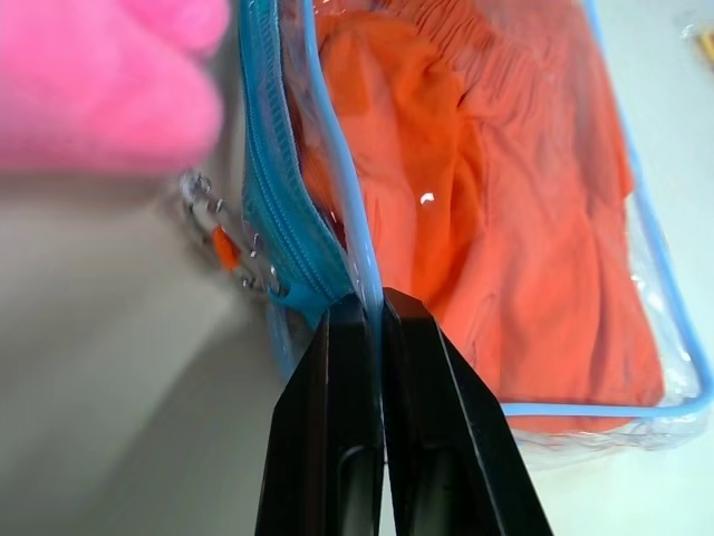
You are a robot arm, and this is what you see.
[INFO] camera-to-cloth near (x=501, y=225) distance: 13.8cm
[INFO] depth to the spot at (x=492, y=280): 13.1cm
[INFO] distance camera to the spot at (x=312, y=216): 9.7cm
